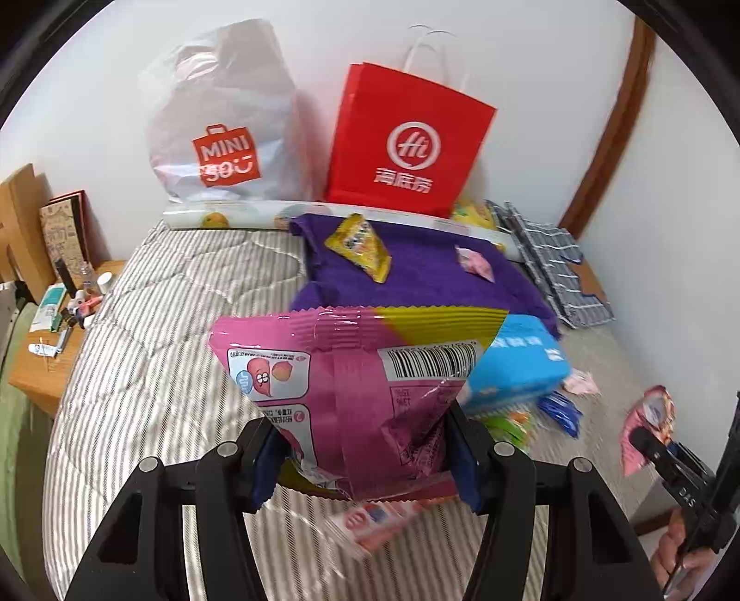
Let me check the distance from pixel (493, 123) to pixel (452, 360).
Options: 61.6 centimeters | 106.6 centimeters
61.6 centimeters
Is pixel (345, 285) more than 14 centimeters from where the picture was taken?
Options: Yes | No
Yes
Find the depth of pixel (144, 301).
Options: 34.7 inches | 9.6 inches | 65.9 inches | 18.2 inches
9.6 inches
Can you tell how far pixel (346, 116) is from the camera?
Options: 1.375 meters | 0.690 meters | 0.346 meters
0.346 meters
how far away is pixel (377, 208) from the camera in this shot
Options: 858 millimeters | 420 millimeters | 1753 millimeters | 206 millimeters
420 millimeters
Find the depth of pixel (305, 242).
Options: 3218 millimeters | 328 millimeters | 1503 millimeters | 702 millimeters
328 millimeters
